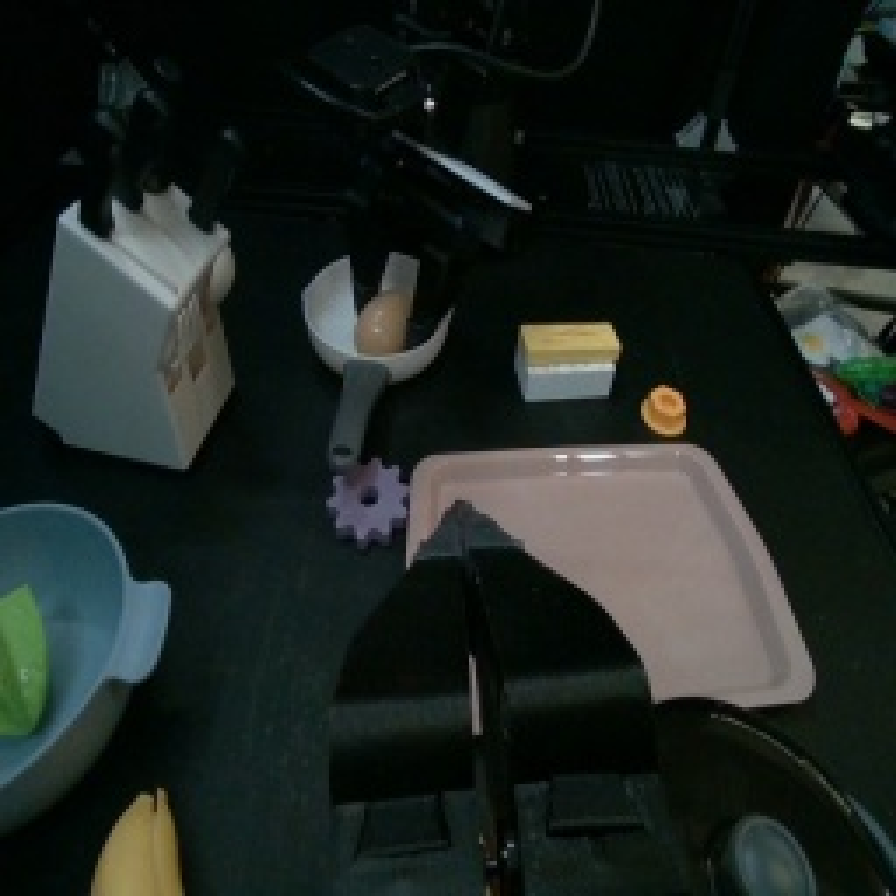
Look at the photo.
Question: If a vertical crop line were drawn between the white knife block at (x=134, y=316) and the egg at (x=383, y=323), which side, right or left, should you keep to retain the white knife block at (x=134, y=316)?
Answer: Left

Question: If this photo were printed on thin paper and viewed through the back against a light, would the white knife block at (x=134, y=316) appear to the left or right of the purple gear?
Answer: Right

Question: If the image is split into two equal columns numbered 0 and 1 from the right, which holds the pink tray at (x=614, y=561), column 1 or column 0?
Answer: Column 0

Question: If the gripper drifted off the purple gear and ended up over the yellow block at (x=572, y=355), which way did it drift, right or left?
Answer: Right

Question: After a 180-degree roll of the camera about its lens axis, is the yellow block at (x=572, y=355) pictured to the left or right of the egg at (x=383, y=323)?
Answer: Left

